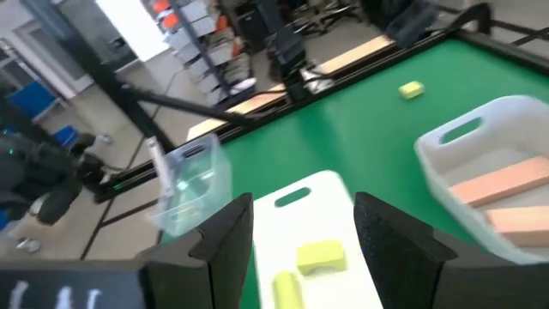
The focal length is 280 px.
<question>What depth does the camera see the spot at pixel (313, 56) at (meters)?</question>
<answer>2.919 meters</answer>
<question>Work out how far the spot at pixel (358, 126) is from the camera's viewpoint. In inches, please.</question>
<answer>21.0 inches</answer>
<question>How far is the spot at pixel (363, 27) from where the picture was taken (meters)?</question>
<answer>2.901 meters</answer>
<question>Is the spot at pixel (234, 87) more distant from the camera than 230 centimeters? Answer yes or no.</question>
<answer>yes</answer>
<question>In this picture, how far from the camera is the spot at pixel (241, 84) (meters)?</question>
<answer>2.879 meters</answer>
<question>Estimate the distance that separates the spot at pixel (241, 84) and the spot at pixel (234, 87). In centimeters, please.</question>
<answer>7.6 centimeters</answer>
